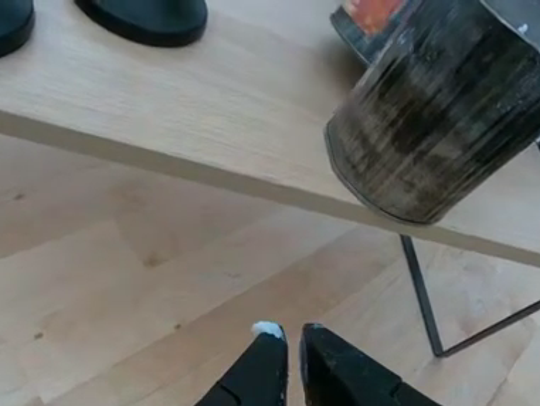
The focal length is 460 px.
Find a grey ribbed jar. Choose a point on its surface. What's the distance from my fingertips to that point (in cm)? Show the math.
Where the fingertips would meet: at (289, 340), depth ≈ 11.0 cm
Grey ribbed jar: at (488, 66), depth ≈ 16.2 cm
Ahead = object depth - fingertip depth = 16.2 - 11.0 = 5.2 cm
Right of the fingertips ≈ 7.6 cm
Down from the fingertips ≈ -8.8 cm
Total distance = √(ahead² + right² + down²) = √(5.2² + 7.6² + (-8.8)²) = 12.7 cm
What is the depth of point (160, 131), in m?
0.19
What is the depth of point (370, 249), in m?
0.42
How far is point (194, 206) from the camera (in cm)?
36.2
